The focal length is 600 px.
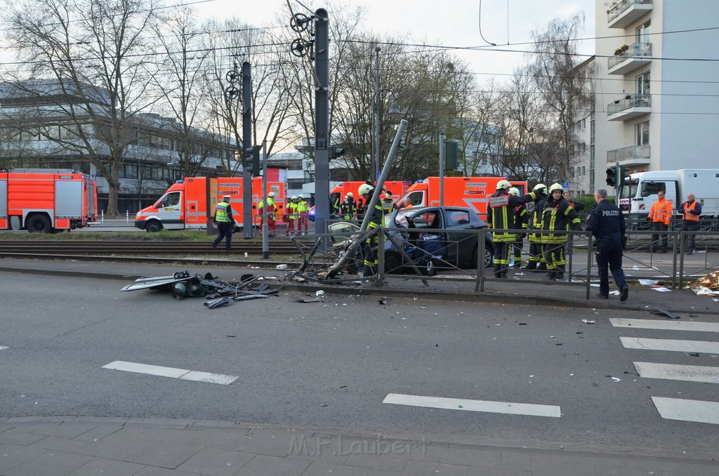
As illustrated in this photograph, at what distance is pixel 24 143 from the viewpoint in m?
42.8

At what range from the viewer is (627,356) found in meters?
6.70

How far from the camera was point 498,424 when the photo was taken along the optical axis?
15.7 feet

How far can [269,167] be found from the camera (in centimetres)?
2734

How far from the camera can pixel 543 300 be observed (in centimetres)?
968

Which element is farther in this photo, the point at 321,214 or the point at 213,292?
the point at 321,214

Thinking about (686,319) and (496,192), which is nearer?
(686,319)

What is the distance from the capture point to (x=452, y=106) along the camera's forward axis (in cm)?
3700

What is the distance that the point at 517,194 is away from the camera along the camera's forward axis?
41.7 feet

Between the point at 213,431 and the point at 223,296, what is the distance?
6147 mm

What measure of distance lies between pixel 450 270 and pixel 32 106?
1480 inches

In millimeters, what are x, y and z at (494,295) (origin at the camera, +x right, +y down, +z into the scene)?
(2228, 955, 9906)

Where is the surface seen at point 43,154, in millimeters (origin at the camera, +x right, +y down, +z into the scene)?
(-23633, -6216, 44906)

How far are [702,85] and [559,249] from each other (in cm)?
3213

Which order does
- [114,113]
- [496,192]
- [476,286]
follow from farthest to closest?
[114,113], [496,192], [476,286]

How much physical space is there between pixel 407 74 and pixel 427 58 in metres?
2.17

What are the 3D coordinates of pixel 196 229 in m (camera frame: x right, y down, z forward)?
(-7.48, -0.37, 27.53)

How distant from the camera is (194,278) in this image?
35.1ft

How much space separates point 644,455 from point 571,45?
1744 inches

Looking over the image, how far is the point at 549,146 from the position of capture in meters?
41.5

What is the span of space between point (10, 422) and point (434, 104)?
32.9m

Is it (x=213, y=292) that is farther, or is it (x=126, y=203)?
(x=126, y=203)

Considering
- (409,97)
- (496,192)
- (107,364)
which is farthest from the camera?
(409,97)
